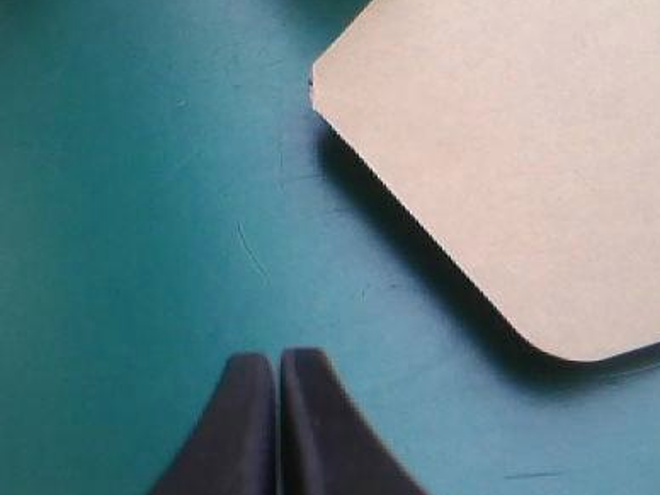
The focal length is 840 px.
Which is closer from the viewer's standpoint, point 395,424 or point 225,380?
point 225,380

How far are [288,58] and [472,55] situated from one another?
0.198ft

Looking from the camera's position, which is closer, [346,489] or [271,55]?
[346,489]

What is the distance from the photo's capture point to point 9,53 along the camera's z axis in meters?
0.281

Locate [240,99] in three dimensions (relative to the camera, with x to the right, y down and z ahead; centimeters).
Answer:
(-2.9, -4.9, 27.2)

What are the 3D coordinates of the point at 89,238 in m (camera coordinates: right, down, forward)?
(-0.073, -0.002, 0.252)

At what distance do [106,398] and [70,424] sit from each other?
1.1 centimetres

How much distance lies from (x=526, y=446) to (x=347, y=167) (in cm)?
9.5

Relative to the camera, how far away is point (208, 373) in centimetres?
23.5

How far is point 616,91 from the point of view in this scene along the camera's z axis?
27.2cm

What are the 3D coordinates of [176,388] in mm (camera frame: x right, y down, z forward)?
(-43, 39, 233)

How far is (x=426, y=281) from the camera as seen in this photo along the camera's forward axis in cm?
24.6

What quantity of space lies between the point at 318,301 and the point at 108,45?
0.119m

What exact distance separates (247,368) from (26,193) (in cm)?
17.3

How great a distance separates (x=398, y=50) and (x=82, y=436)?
156 millimetres

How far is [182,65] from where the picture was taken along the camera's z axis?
10.93 inches

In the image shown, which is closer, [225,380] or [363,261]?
[225,380]

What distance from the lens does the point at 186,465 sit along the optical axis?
8.7 cm

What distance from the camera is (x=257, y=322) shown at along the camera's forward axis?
24.1 cm

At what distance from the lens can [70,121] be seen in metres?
0.269

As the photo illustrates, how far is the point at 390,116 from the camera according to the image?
0.268 metres
